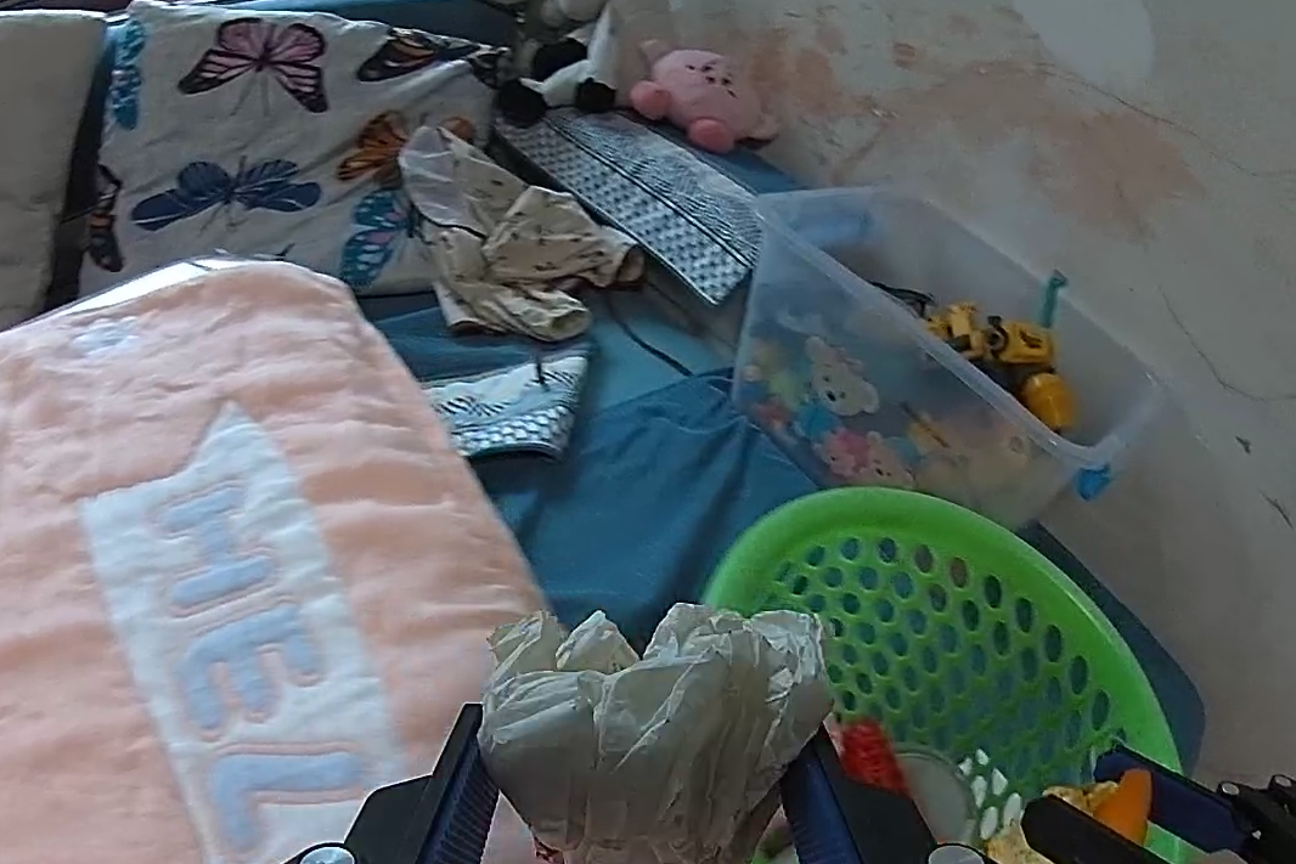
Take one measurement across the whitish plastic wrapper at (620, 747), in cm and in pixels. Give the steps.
Actual span ≈ 4.6 cm
Edges: (480, 736), (790, 761)
Span in the image = √((790 - 480)² + (761 - 736)²) = 311 px
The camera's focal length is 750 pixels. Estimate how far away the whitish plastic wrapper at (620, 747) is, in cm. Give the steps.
Depth = focal length · actual span / span in the image = 750 · 4.6 / 311 = 11.1 cm
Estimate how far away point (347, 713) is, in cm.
22.9
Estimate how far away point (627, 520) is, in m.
0.717
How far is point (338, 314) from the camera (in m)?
0.370
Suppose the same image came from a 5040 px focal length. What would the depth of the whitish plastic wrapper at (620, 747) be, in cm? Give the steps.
Depth = focal length · actual span / span in the image = 5040 · 4.6 / 311 = 74.5 cm
